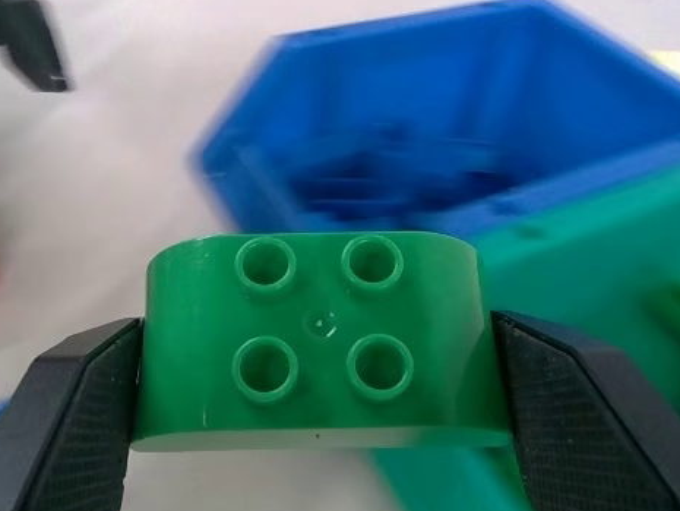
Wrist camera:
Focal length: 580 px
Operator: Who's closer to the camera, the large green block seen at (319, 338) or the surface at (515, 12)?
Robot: the large green block seen at (319, 338)
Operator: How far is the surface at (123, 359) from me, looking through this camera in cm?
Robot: 8.9 centimetres
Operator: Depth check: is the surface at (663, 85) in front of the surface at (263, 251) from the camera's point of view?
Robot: no
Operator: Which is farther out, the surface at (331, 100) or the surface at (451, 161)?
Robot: the surface at (451, 161)
